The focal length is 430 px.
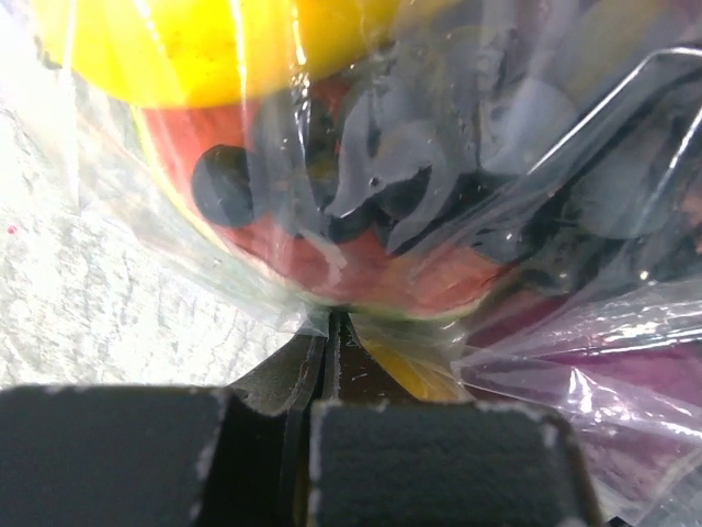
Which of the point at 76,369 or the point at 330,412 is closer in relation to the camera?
the point at 330,412

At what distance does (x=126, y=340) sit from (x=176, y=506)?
181mm

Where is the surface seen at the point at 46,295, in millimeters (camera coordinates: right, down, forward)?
(-127, 12, 178)

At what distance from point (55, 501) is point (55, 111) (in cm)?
15.1

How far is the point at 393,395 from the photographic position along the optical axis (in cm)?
7.8

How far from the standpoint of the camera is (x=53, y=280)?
6.86 inches

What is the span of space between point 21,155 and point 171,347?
9.2 cm

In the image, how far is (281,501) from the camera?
6.1 cm

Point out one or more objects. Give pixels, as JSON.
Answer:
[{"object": "yellow fruit", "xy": [187, 44]}]

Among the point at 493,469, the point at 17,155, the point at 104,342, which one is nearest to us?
the point at 493,469

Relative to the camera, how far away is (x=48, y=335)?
18.8cm

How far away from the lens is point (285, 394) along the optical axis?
7.6cm

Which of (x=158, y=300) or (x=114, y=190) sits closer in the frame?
(x=114, y=190)

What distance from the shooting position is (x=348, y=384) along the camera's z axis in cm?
8.2

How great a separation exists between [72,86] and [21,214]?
58mm

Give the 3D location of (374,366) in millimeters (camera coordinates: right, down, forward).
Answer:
(5, 22, 93)

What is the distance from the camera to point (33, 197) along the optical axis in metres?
0.157

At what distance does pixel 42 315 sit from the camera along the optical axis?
7.20 inches
